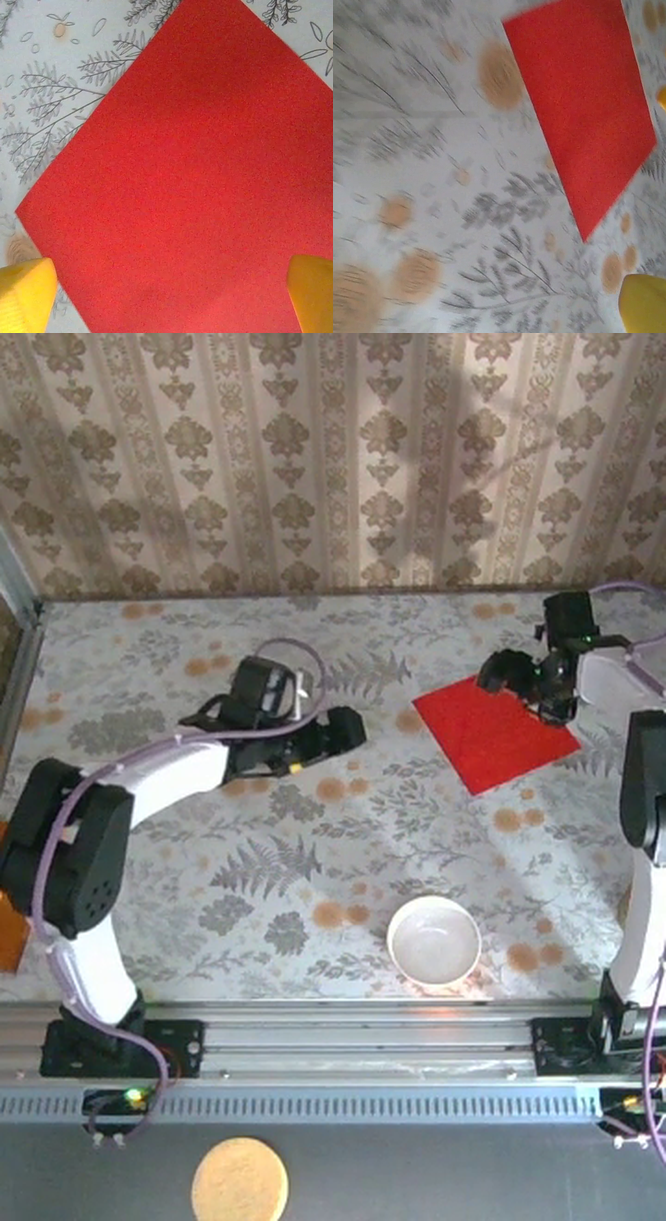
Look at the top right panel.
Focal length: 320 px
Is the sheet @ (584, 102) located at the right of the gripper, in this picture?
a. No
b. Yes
b. Yes
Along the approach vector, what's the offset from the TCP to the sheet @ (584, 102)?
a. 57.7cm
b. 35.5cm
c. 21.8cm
c. 21.8cm
